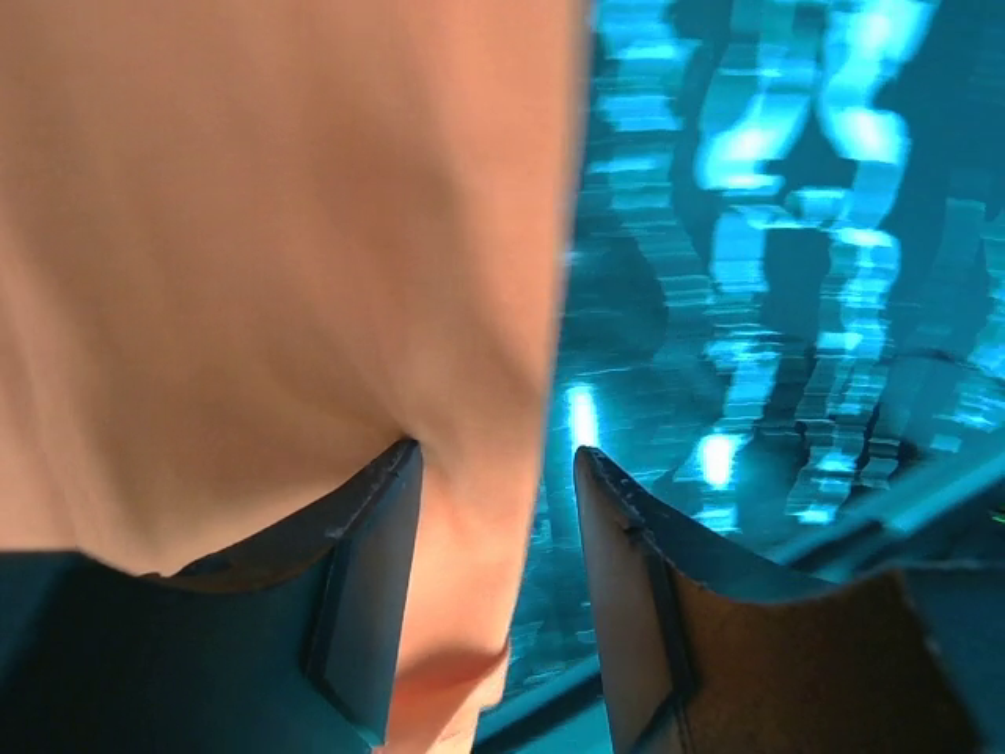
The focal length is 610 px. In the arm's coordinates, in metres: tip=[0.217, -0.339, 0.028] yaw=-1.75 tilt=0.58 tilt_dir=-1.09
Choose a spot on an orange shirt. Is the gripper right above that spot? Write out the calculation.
Orange shirt: at (285, 215)
Going straight down, the gripper lands at: (469, 428)
Offset right in the image ≈ -0.036 m
Offset up in the image ≈ 0.060 m
Image right, in the arm's axes = (cos(yaw), sin(yaw)) = (cos(-1.75), sin(-1.75)) = (-0.178, -0.984)
Image up, in the arm's axes = (-sin(yaw), cos(yaw)) = (0.984, -0.178)
Move = offset right × image right + offset up × image up = -0.036 × (-0.178, -0.984) + 0.060 × (0.984, -0.178) = (0.065, 0.025) m
Goal = tip + move = (0.217, -0.339) + (0.065, 0.025) = (0.282, -0.314) m
Distance to move = √(0.065² + 0.025²) = 0.070 m
Lined up (within 0.02 m)? 0.070 ≥ 0.02, so no
